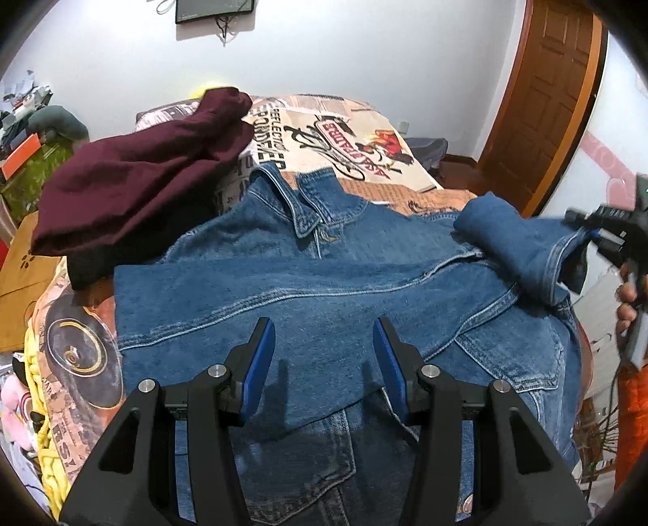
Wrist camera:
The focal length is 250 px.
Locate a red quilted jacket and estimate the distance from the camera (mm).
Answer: I can't spot any red quilted jacket.
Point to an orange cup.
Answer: No orange cup in view, so I can't say.
